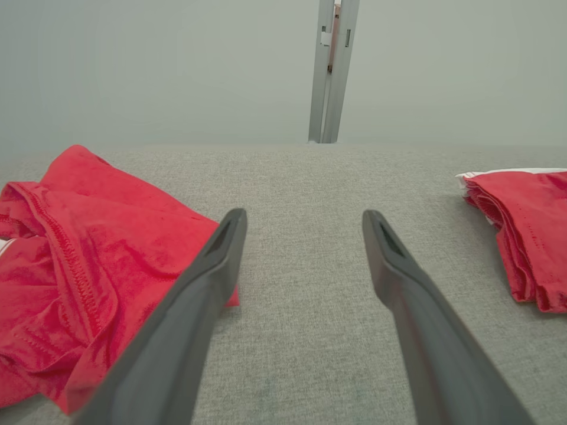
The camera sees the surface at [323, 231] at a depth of 0.256 m.
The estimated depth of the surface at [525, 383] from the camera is 0.165 m.
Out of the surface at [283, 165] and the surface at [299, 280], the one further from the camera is the surface at [283, 165].
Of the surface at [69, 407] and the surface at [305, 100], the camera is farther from the surface at [305, 100].
